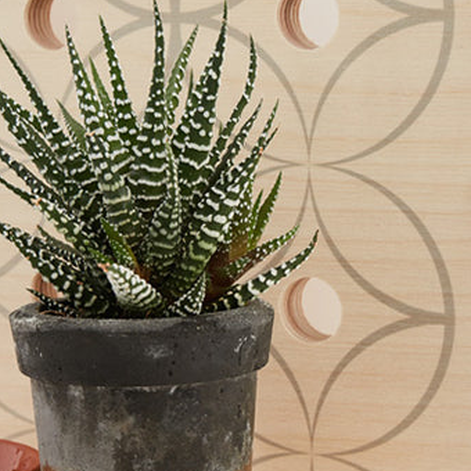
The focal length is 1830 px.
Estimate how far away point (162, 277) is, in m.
0.666
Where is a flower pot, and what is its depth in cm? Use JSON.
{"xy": [144, 434], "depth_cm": 65.9}
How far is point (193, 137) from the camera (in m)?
0.656
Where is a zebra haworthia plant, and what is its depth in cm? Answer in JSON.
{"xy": [140, 189], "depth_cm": 65.9}
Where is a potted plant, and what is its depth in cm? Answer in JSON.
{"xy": [144, 306], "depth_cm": 65.6}
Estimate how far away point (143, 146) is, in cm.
64.9
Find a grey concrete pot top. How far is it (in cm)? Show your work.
Pixel: (143, 347)
Edges: (18, 349), (268, 344)
Size in the image = √((268 − 18)² + (349 − 344)²) = 250 px
Actual size ≈ 8.9 cm
Distance from the camera = focal length × actual size ÷ size in the image = 1830 × 8.9 ÷ 250 = 65.1 cm
